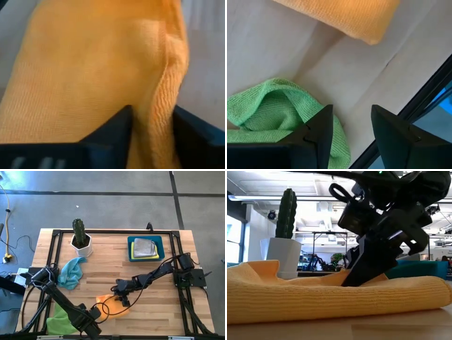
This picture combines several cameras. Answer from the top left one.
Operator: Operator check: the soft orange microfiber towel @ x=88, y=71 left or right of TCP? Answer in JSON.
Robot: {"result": "left"}
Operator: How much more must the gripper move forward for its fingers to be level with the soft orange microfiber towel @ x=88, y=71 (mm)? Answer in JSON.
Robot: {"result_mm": 20}
